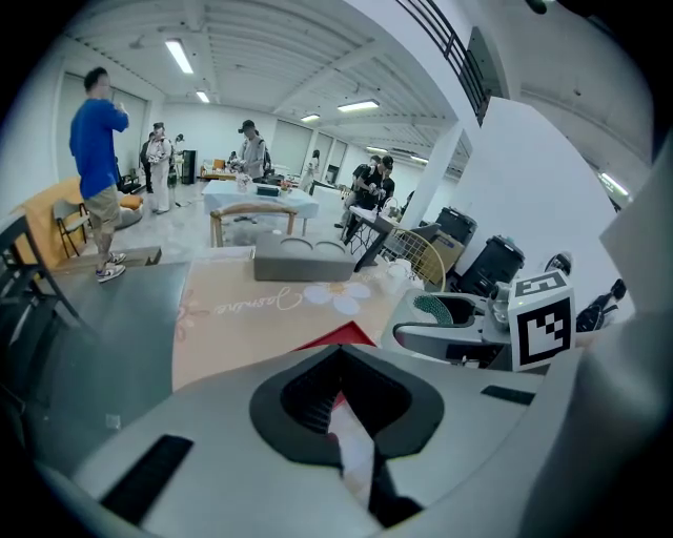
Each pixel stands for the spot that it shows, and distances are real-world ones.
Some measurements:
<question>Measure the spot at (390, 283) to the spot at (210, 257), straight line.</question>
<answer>18.6 in</answer>
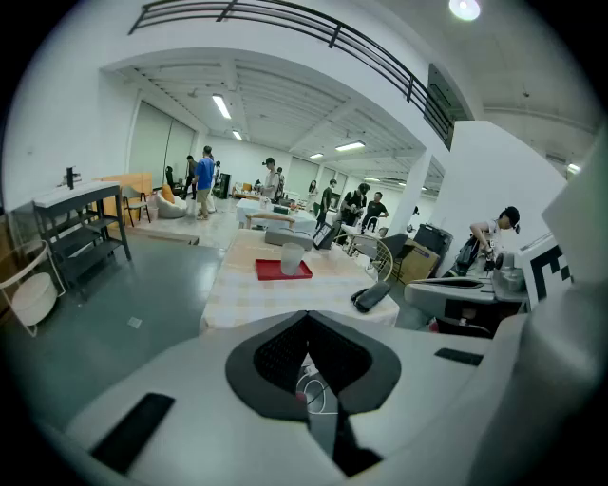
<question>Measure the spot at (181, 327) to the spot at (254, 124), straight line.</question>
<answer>195.9 in</answer>
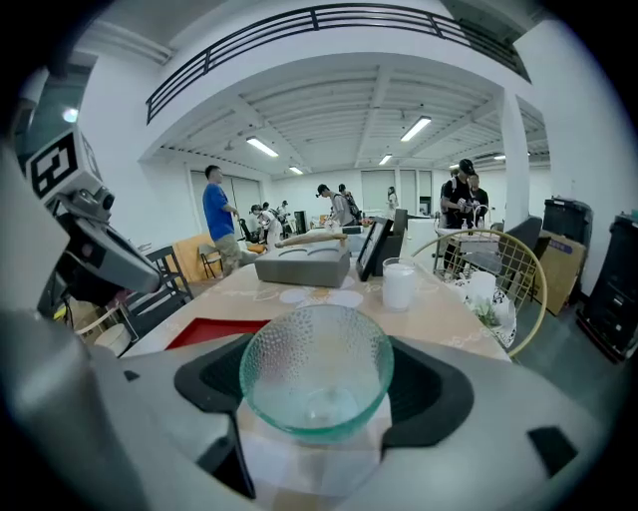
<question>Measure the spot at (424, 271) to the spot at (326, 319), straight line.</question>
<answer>14.3 in</answer>
